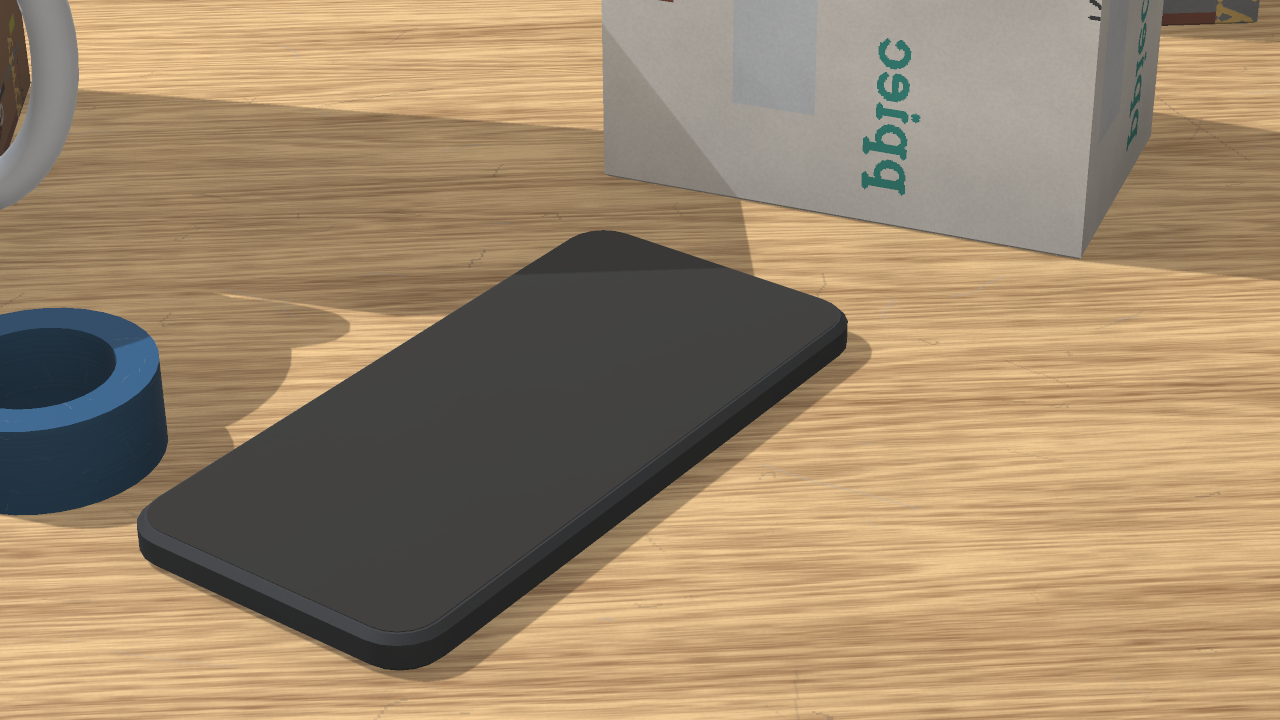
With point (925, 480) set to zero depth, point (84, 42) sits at one hundred eighty-nine millimetres.
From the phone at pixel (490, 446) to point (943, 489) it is eighty-nine millimetres.
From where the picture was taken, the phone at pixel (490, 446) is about five hundred thirty-seven millimetres away.
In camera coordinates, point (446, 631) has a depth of four hundred eighty-seven millimetres.
